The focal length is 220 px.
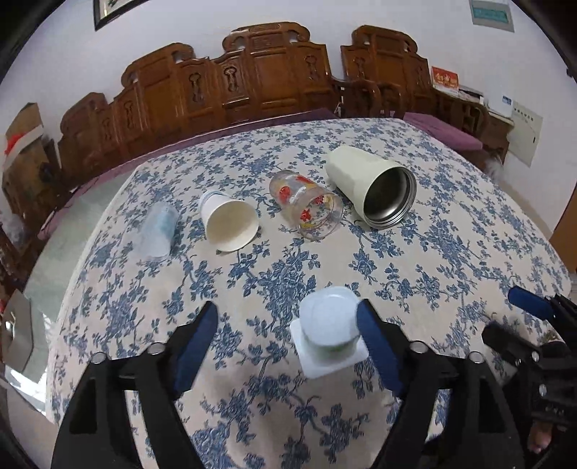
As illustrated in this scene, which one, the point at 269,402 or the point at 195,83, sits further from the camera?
the point at 195,83

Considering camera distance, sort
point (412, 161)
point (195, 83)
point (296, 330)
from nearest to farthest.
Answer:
1. point (296, 330)
2. point (412, 161)
3. point (195, 83)

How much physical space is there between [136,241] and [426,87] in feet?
6.121

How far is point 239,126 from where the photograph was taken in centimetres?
110.9

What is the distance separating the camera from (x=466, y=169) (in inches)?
15.76

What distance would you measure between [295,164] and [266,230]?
20.3cm

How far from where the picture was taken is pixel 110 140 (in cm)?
103.8

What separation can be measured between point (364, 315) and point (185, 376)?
0.289 feet

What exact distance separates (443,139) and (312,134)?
752mm

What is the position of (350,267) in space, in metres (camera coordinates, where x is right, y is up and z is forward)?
(0.072, -0.026, 0.251)

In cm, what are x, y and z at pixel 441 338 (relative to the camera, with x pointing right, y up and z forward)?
(15.7, -9.6, 17.3)

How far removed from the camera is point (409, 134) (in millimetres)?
559

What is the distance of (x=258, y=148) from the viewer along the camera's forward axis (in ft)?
1.726

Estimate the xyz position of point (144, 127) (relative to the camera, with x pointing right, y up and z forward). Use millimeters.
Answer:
(-928, 758, 1057)

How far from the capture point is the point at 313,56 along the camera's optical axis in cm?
97.8

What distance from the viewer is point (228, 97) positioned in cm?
107.1

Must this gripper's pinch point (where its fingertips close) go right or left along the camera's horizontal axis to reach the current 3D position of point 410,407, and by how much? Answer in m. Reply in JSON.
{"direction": "right", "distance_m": 0.036}

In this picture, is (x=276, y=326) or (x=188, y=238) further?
(x=188, y=238)

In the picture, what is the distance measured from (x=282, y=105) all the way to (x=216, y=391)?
4.501 ft

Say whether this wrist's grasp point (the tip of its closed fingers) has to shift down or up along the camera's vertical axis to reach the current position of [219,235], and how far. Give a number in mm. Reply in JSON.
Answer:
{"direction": "up", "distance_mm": 47}

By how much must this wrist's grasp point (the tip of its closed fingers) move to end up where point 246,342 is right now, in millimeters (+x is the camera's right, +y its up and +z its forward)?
(-41, -61, 71)

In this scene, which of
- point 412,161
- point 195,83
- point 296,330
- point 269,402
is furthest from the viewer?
point 195,83

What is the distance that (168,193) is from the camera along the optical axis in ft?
1.416

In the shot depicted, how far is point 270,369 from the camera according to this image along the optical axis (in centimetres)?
18.1

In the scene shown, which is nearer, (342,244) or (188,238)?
(342,244)

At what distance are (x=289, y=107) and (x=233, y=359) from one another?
4.396 feet

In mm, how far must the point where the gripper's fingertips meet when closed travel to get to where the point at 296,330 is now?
90
